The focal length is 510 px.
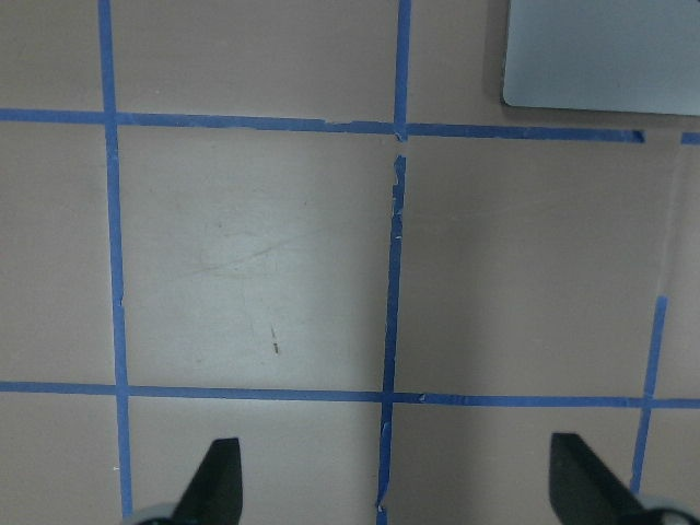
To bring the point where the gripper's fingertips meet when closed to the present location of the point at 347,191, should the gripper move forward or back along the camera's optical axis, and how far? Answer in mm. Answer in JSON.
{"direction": "forward", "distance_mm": 274}

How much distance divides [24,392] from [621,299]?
21.55 inches

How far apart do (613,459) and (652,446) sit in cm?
3.9

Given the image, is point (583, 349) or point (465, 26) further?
point (583, 349)

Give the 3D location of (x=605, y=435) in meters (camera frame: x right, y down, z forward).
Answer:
(0.239, 0.162, 0.479)

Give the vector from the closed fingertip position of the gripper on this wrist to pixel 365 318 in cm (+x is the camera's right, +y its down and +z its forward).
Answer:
(-0.1, -0.9, 29.4)

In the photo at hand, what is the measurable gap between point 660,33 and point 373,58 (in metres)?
0.233

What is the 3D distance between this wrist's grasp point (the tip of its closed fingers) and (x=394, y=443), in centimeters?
33.6

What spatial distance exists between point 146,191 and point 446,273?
26.9cm

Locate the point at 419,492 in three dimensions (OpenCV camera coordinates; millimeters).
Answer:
(64, 219, 486)

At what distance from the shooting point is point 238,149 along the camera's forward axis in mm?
426

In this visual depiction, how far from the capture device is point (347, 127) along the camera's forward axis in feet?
1.393

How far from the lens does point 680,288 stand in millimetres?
454

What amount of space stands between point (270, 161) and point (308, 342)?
163mm

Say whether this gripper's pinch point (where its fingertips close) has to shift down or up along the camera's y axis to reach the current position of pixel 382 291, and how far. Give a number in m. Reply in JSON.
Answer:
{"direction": "up", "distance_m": 0.034}

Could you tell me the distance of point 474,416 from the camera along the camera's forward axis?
473 millimetres

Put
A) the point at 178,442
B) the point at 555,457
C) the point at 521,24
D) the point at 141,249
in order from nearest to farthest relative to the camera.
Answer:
the point at 555,457 < the point at 521,24 < the point at 141,249 < the point at 178,442

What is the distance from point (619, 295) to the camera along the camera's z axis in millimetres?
455

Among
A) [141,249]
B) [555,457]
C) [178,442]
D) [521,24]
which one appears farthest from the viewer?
[178,442]

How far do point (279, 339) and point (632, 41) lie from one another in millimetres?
388

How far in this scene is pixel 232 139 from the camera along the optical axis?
1.392ft

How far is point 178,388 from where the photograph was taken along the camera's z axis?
46.3cm

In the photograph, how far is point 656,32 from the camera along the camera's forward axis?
410 millimetres

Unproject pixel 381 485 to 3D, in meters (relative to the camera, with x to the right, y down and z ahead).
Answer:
(0.027, 0.210, 0.483)

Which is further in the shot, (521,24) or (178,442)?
(178,442)

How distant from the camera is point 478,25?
0.412m

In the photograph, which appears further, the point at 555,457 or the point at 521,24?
the point at 521,24
